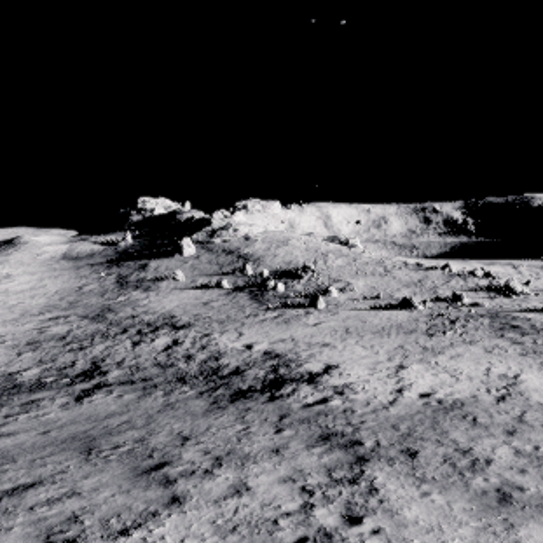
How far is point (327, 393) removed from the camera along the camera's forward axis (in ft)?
61.1

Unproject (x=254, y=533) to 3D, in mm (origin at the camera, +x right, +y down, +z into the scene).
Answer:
(-289, 3393, 8042)

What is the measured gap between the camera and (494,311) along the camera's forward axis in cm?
4237

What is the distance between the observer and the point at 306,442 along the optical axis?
42.6 ft

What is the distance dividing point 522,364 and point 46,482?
19.5 meters

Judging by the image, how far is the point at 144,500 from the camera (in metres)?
9.09

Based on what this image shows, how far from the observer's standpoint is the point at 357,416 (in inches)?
609

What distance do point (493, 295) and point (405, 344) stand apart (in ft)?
87.8

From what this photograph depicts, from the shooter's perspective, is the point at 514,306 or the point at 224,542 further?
the point at 514,306

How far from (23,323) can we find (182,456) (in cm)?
3682

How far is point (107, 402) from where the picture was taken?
1848 cm

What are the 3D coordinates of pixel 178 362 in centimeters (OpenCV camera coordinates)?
(-453, 419, 2727)

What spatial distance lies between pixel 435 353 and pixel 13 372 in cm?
1947

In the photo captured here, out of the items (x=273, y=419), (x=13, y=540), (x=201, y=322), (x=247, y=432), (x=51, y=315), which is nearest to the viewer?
(x=13, y=540)

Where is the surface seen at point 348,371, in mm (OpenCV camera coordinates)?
(2877, 3753, 23225)

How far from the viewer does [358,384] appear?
20011mm

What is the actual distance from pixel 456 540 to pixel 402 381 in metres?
12.8

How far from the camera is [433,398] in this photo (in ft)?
58.0

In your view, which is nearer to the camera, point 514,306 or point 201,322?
point 201,322

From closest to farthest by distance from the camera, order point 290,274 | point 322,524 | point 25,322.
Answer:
1. point 322,524
2. point 25,322
3. point 290,274

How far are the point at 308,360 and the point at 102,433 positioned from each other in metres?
13.7

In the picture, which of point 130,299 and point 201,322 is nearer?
point 201,322

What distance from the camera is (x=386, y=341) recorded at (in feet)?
102
